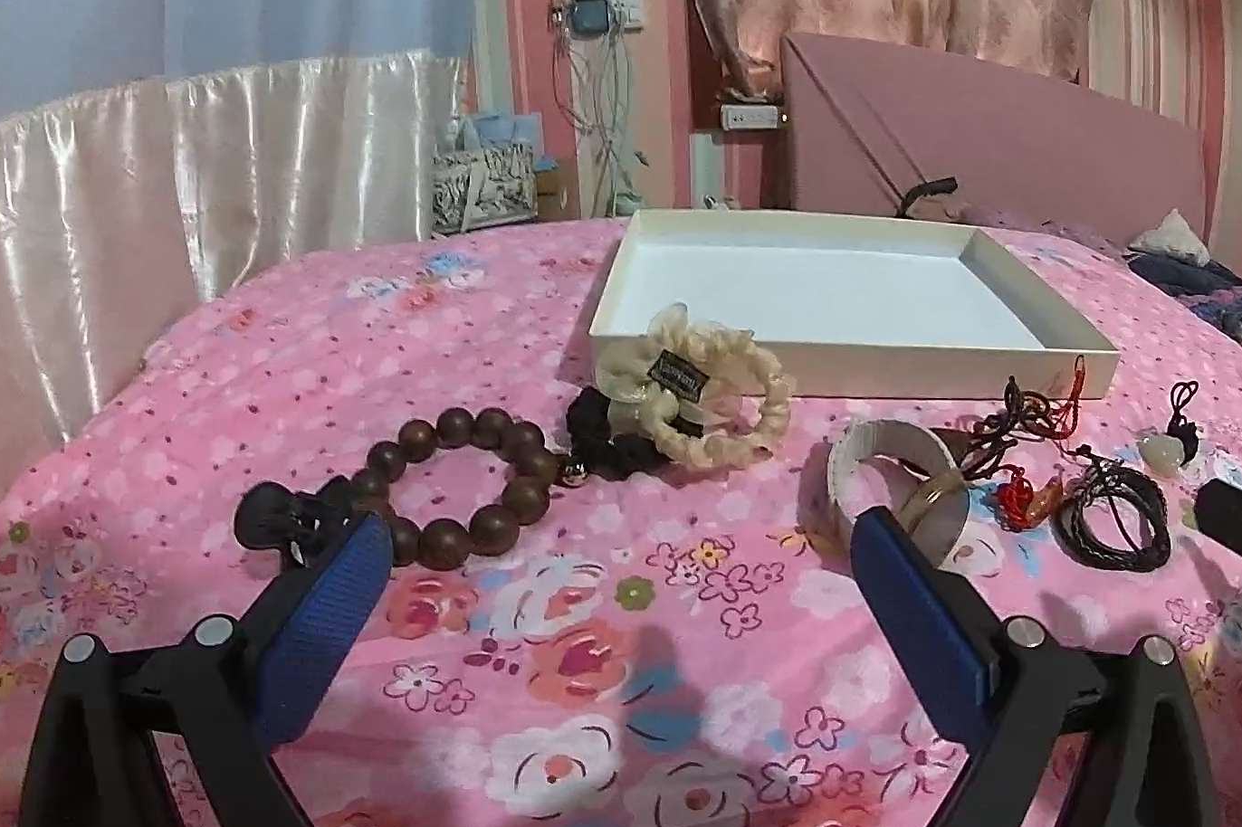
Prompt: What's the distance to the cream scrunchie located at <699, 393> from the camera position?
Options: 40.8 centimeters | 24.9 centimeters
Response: 24.9 centimeters

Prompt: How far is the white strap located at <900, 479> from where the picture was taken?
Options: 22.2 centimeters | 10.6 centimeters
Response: 22.2 centimeters

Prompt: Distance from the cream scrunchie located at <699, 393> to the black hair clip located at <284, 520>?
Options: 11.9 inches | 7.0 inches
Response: 7.0 inches

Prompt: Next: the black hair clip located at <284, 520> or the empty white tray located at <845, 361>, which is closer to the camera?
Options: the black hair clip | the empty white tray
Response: the black hair clip

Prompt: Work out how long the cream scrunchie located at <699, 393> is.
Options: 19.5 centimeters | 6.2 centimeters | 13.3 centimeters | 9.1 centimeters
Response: 9.1 centimeters

